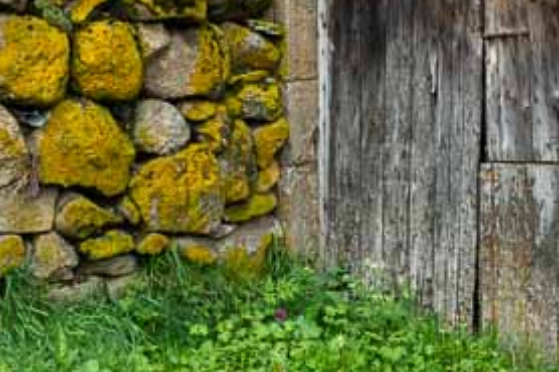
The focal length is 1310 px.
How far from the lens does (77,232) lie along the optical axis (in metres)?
4.90

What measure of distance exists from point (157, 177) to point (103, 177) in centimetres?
24

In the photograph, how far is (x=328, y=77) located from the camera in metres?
5.54

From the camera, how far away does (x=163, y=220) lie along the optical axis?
200 inches

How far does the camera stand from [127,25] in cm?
497

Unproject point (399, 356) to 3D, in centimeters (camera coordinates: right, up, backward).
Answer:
(43, -62, -477)

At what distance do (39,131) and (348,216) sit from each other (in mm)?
1432

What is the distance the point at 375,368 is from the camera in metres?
4.71

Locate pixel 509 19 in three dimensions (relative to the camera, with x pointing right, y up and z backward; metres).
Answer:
(0.89, 0.64, -5.01)

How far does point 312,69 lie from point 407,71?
0.46 metres

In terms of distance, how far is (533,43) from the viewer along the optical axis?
497 centimetres

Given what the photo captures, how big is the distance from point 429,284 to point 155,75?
1.40 m

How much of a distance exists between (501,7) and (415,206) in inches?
35.0

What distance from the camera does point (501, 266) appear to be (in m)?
5.13

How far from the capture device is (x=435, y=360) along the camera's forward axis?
4826mm

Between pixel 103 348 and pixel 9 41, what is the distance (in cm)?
114

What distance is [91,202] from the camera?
4.93m

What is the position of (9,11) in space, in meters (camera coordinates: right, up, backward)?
(-0.98, 0.63, -4.73)
